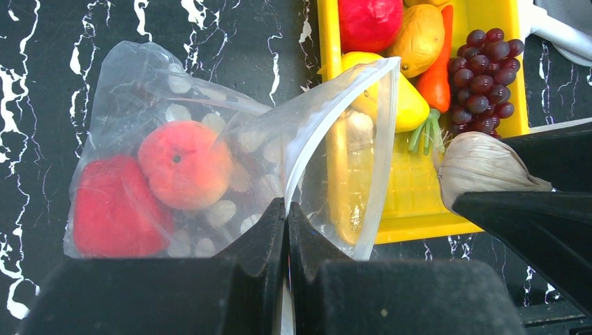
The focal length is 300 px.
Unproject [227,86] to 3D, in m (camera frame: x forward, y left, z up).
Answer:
(0.326, 0.068, 0.091)

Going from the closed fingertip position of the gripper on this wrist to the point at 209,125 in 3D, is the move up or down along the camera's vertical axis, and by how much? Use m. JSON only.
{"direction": "up", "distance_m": 0.062}

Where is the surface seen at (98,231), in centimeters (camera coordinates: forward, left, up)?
(26.7, 17.2, -5.5)

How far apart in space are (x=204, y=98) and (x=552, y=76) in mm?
512

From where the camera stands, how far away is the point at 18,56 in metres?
0.278

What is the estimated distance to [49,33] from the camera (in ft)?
0.935

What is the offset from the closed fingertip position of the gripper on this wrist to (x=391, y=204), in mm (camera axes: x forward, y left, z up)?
(217, -125, -23)

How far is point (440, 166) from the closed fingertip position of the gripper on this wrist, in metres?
0.095

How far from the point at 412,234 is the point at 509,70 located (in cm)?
21.6

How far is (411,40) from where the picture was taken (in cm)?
32.2

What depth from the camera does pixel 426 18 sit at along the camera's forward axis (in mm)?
323

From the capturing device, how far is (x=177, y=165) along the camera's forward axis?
0.911 feet

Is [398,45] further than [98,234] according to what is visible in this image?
Yes

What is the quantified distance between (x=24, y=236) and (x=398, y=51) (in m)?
0.413

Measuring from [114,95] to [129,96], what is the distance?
14 millimetres

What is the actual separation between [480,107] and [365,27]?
0.505ft

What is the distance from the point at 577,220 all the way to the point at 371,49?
25.4 centimetres

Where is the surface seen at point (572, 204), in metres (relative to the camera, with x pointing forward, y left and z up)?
(0.120, -0.113, -0.014)

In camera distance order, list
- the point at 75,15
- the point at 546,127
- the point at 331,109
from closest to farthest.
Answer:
1. the point at 331,109
2. the point at 75,15
3. the point at 546,127

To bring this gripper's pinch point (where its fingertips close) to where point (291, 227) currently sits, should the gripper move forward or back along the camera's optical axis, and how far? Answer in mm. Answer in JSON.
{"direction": "back", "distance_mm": 42}

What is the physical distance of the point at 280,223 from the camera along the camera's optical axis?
0.111 m

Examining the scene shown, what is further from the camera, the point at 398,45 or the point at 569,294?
the point at 398,45

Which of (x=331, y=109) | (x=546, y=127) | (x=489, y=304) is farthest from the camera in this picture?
(x=546, y=127)

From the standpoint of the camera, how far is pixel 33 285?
271mm

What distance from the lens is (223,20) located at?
0.329 metres

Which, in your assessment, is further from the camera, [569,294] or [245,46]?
[245,46]

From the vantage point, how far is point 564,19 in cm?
43.6
